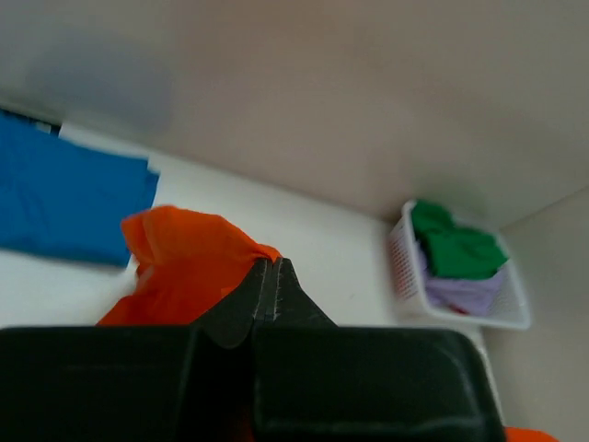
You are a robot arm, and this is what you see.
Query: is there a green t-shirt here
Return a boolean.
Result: True
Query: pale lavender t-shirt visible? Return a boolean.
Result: True
